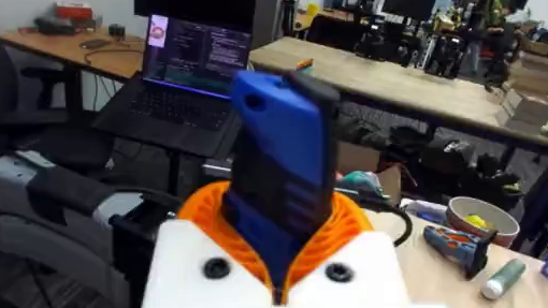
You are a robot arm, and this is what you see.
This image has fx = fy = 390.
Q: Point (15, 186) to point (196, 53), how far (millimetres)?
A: 776 mm
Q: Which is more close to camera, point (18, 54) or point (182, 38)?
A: point (182, 38)
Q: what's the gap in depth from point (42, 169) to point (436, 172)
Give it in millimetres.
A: 1974 mm
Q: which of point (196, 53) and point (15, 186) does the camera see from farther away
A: point (196, 53)
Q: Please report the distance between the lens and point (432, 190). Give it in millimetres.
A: 2367 mm
